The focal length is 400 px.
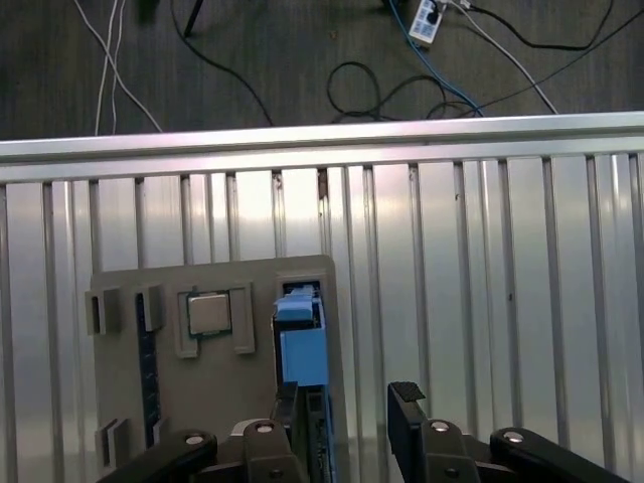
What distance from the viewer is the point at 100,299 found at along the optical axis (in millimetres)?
313

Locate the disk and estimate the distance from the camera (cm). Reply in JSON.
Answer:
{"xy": [302, 347], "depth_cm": 18.7}

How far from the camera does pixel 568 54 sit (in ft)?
4.00

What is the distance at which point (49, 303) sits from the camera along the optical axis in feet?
1.13

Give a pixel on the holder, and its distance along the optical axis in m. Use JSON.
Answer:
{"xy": [217, 403], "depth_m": 0.334}

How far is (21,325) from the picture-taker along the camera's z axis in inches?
13.46

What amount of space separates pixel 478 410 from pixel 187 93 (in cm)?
116.0

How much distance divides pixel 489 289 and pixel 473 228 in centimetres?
5.5

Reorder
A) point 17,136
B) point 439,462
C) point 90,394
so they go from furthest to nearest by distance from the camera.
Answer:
point 17,136
point 90,394
point 439,462

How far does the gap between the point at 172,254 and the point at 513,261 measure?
0.30 metres

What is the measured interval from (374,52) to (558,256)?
103.3cm

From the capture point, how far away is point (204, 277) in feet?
1.10

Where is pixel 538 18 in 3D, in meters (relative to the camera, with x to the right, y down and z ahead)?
(0.677, -0.703, 1.219)

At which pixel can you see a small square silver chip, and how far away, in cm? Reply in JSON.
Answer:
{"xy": [207, 315], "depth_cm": 32.6}

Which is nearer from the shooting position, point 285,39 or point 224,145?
point 224,145

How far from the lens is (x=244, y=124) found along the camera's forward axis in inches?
46.72

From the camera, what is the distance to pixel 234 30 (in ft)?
3.89

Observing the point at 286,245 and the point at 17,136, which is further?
the point at 17,136

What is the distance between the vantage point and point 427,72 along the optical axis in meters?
1.20

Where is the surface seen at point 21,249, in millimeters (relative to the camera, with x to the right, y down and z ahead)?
(-259, 3, 343)
